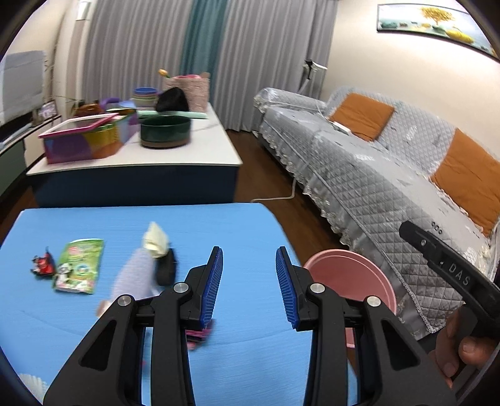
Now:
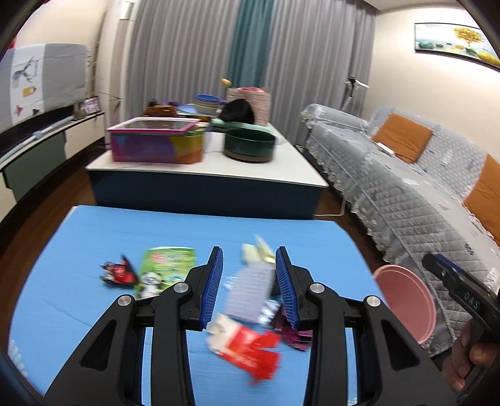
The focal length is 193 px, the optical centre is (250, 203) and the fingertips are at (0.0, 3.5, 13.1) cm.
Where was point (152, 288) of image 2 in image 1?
[63, 277]
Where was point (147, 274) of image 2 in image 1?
[62, 264]
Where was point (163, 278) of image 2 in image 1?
[72, 268]
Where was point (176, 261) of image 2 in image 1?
[86, 251]
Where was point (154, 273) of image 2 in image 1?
[67, 263]
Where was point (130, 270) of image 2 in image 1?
[50, 262]
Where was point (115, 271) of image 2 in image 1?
[39, 263]
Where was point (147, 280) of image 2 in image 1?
[61, 270]
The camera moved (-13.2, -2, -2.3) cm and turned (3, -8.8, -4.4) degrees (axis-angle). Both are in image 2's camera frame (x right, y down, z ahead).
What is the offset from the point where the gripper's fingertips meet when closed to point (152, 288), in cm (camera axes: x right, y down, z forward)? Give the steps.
Same point in image 1: (63, 277)
Lens distortion: too large to triangulate
Estimated depth ~ 24.0 cm
Right of the camera ~ -14.6 cm
Down from the camera ~ 12.6 cm
From the fingertips = (right, down, depth) - fingertips = (-14.6, 12.6, 24.0) - (0.0, 3.5, 13.1) = (-14.6, 9.1, 10.9) cm
Between the fingers? no
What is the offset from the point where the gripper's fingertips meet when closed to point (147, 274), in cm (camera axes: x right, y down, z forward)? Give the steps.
Same point in image 1: (62, 264)
Lens distortion: too large to triangulate
Estimated depth ~ 26.4 cm
Right of the camera ~ -16.6 cm
Down from the camera ~ 11.4 cm
From the fingertips = (right, down, depth) - fingertips = (-16.6, 11.4, 26.4) - (0.0, 3.5, 13.1) = (-16.6, 7.9, 13.3) cm
Between the fingers? no
